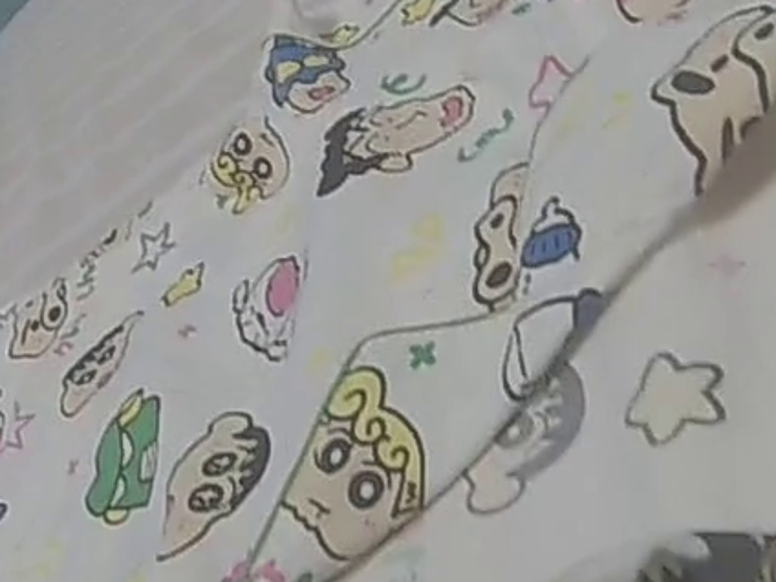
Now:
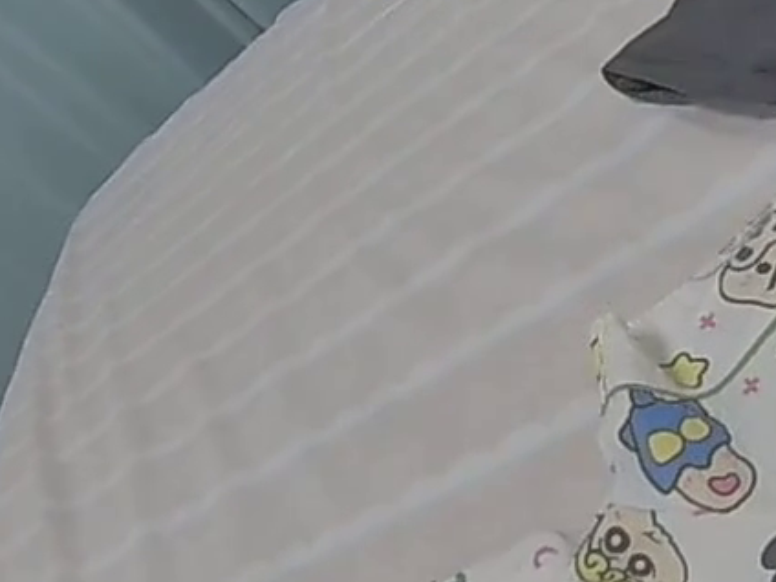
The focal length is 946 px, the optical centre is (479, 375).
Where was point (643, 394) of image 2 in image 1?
[286, 39]
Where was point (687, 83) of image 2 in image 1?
out of view
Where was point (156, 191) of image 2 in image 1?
[57, 4]
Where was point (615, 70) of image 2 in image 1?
out of view
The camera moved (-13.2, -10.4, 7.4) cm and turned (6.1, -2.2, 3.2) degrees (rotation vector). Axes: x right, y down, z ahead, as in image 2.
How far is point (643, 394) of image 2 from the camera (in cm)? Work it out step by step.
Same point in image 1: (286, 39)
Lens distortion: too large to triangulate
Depth by eye ≈ 33.1 cm
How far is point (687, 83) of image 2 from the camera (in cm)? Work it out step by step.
Same point in image 1: out of view, so can't triangulate
Depth by eye ≈ 42.8 cm
